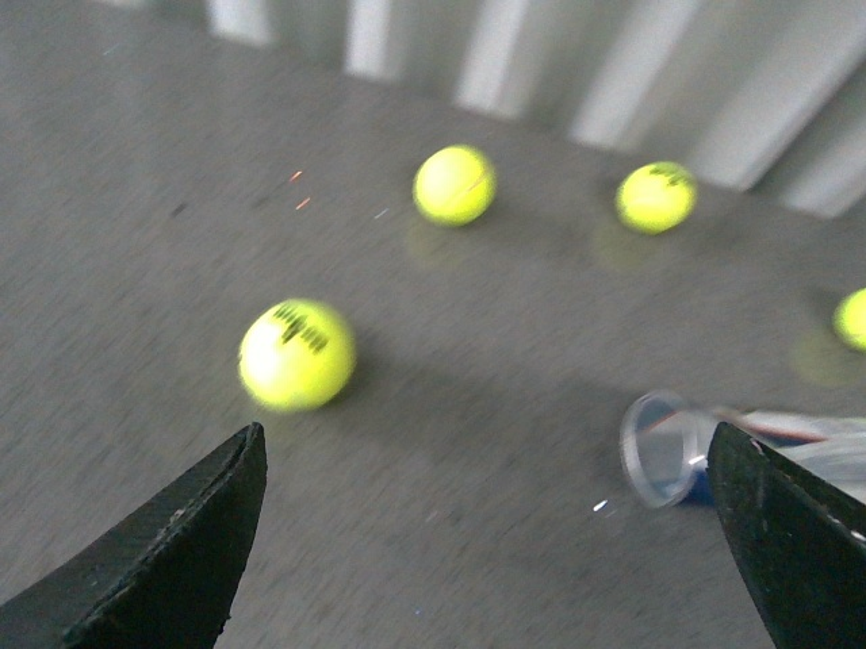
Relative to where the hand is now, is the tennis ball at x=295, y=361 left or right? Answer: left
